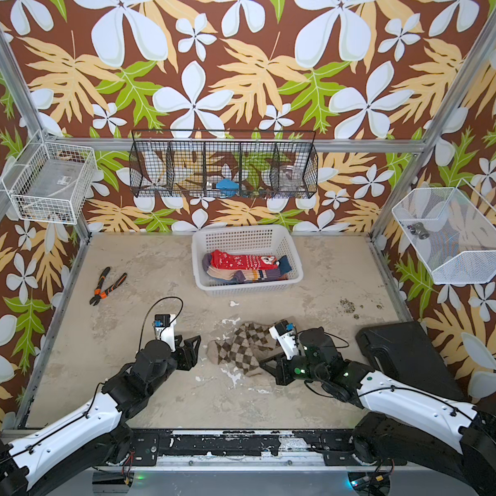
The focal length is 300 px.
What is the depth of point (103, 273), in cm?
108.7
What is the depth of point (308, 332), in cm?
69.6
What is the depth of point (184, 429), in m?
0.79
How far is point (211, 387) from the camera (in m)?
0.86
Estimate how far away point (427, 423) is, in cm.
49.3
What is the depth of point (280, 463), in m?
0.75
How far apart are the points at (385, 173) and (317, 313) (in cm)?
54.0
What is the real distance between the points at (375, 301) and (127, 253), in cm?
91.9
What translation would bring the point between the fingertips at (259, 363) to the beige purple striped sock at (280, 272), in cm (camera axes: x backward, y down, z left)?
-22.6, -24.2, -10.6
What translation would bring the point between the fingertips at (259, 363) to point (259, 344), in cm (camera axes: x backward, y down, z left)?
-9.3, -2.7, -1.3
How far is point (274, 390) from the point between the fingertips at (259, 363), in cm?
10.0
